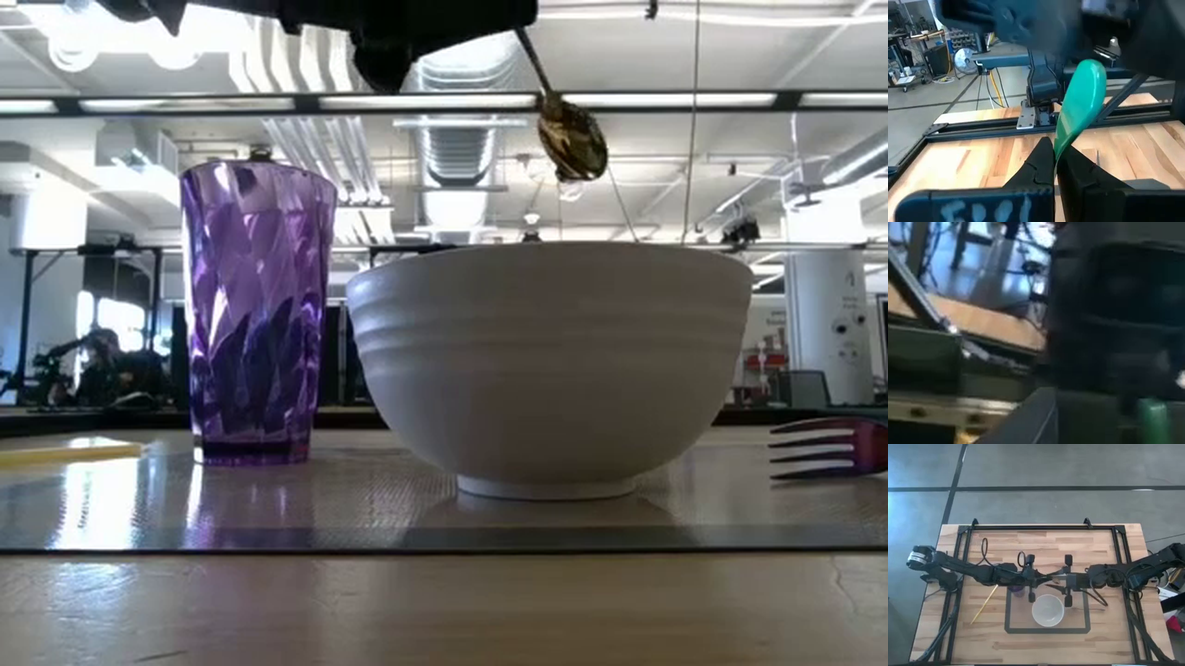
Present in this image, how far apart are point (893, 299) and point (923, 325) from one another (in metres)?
0.10

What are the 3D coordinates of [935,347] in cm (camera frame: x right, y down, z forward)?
(-3.1, 0.5, 15.1)

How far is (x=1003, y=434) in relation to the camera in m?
0.08

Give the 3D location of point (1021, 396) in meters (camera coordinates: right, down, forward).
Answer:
(-0.005, 0.023, 0.173)

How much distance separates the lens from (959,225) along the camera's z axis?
2896mm

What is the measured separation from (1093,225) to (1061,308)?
0.04 m

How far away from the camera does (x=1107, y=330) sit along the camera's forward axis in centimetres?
16.9

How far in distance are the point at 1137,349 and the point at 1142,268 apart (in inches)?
1.36

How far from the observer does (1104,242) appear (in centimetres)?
14.0

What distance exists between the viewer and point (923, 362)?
149 millimetres

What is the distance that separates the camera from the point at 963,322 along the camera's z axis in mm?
727

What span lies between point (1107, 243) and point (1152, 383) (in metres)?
0.06

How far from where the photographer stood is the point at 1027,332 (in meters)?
0.75

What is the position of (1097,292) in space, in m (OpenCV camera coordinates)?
(0.021, -0.014, 0.159)

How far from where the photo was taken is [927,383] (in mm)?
170

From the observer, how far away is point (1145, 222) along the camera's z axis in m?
0.14

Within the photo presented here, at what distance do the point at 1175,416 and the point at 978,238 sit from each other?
2.92 m
